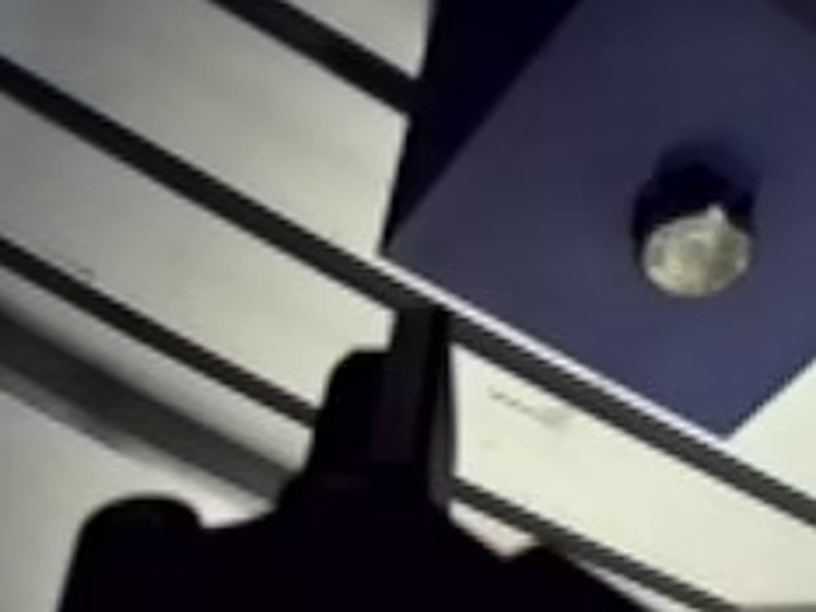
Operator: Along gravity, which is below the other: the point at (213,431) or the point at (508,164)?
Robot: The point at (213,431)
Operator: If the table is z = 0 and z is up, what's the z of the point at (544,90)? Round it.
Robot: 7 centimeters
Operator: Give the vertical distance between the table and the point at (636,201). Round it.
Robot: 7 centimeters
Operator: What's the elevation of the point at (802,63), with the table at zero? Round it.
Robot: 7 centimeters
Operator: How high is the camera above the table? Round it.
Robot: 24 centimeters
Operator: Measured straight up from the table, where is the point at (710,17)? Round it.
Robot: 7 centimeters
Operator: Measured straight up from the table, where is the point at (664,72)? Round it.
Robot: 7 centimeters
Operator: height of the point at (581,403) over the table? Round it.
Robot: 0 centimeters
